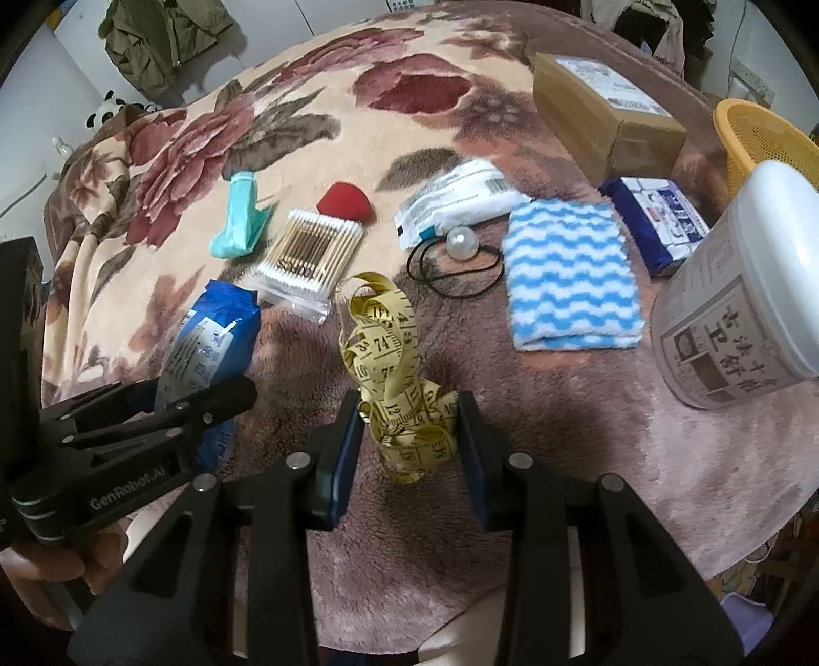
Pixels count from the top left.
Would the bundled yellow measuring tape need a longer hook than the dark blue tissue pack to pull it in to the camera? No.
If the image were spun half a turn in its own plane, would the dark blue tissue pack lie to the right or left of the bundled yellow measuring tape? Left.
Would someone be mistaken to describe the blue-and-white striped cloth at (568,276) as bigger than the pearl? No.
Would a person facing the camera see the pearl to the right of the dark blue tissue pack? Yes.
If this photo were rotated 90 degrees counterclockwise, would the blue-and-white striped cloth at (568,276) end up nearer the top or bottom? Top.
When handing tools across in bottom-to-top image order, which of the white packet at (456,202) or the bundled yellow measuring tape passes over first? The bundled yellow measuring tape.
